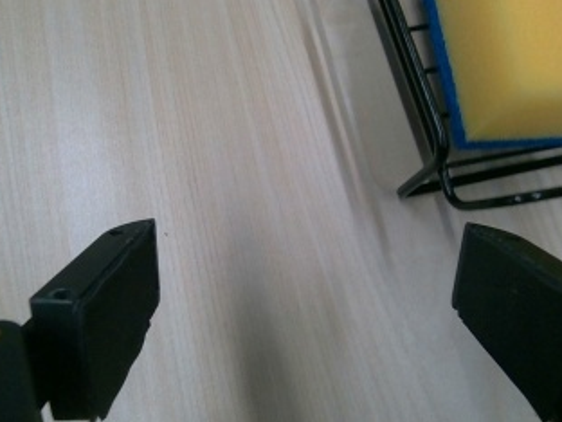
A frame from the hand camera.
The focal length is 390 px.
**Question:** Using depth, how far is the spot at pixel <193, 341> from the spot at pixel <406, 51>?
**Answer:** Roughly 12.8 cm

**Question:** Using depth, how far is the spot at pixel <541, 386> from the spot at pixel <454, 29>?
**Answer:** Roughly 11.1 cm

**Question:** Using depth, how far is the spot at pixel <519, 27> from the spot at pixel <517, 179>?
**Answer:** Roughly 8.1 cm

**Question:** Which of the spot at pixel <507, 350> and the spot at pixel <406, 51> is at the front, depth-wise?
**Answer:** The spot at pixel <507, 350>

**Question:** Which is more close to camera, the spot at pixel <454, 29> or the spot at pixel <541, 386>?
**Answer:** The spot at pixel <541, 386>

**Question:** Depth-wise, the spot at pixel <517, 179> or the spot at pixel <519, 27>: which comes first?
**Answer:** The spot at pixel <519, 27>

